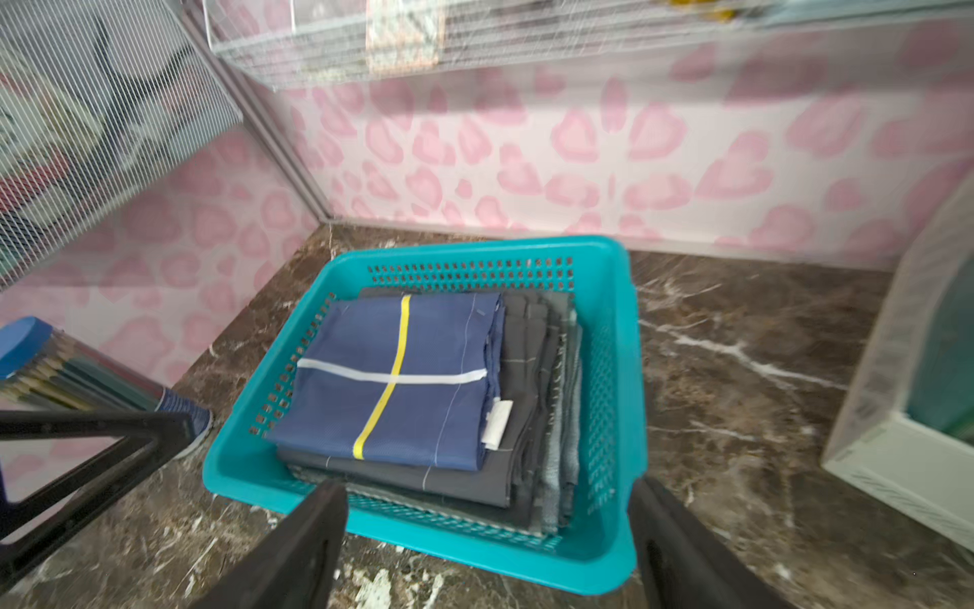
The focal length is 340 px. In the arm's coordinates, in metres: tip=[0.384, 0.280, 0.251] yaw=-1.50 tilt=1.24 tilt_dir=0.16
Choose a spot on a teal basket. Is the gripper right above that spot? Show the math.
Teal basket: pixel (583, 561)
Going straight down, the gripper lands at: (547, 576)
Error right in the picture ≈ 0.020 m
Error up in the picture ≈ 0.006 m
Picture right, in the arm's axes = (cos(yaw), sin(yaw)) = (cos(-1.50), sin(-1.50)) = (0.071, -0.997)
Picture up, in the arm's axes = (-sin(yaw), cos(yaw)) = (0.997, 0.071)
Move = error right × picture right + error up × picture up = 0.020 × (0.071, -0.997) + 0.006 × (0.997, 0.071) = (0.007, -0.020) m
New position = tip + move = (0.384, 0.280) + (0.007, -0.020) = (0.391, 0.260) m
Distance to move = √(0.007² + (-0.020)²) = 0.021 m
Lined up (within 0.02 m)? 0.021 ≥ 0.02, so no
